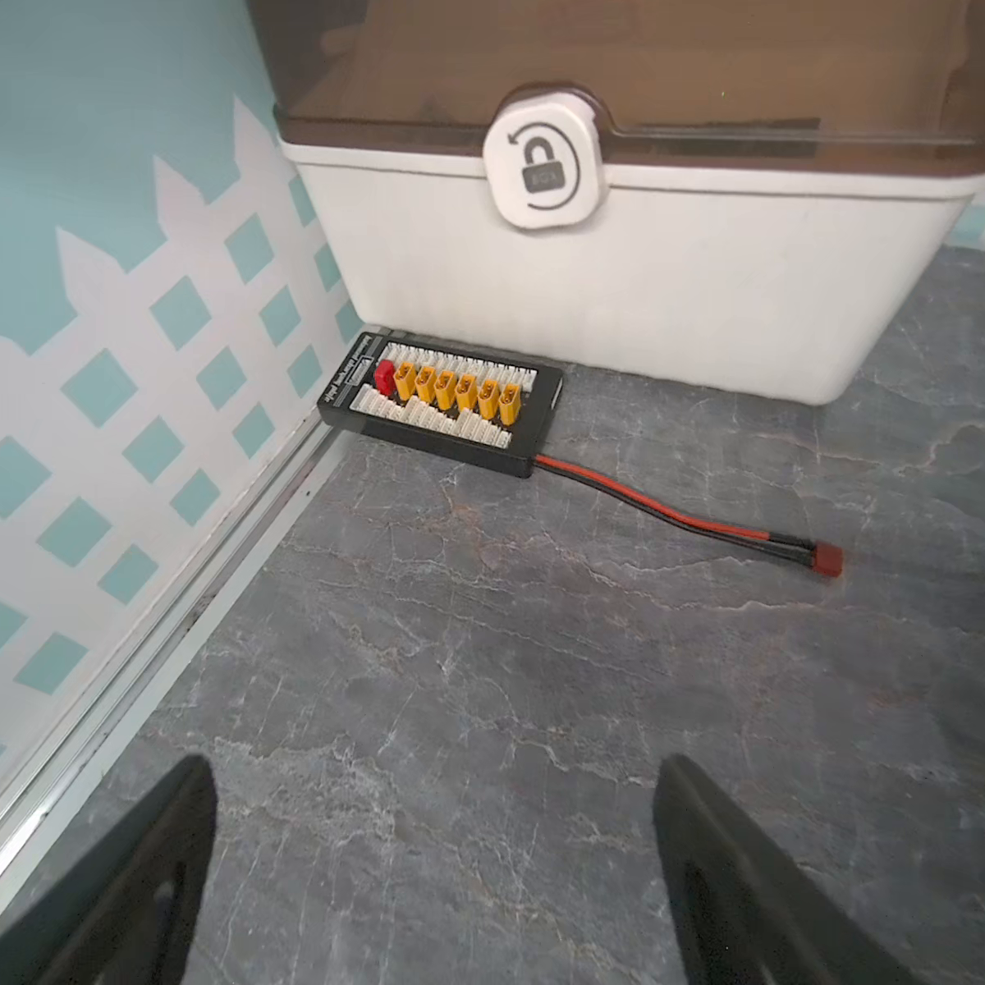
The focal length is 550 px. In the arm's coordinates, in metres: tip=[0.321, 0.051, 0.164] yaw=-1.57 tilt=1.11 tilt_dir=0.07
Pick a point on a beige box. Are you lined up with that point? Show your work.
Beige box: pixel (611, 281)
Where the gripper would land if lowered vertically: (481, 863)
Gap right in the picture ≈ 0.087 m
Gap up in the picture ≈ 0.228 m
Picture right, in the arm's axes = (cos(yaw), sin(yaw)) = (cos(-1.57), sin(-1.57)) = (0.001, -1.000)
Picture up, in the arm's axes = (-sin(yaw), cos(yaw)) = (1.000, 0.001)
Move = gap right × picture right + gap up × picture up = 0.087 × (0.001, -1.000) + 0.228 × (1.000, 0.001) = (0.228, -0.087) m
Target = tip + move = (0.321, 0.051) + (0.228, -0.087) = (0.549, -0.036) m
Length of the move = √(0.228² + (-0.087)²) = 0.244 m
Lined up (within 0.02 m)? 0.244 ≥ 0.02, so no
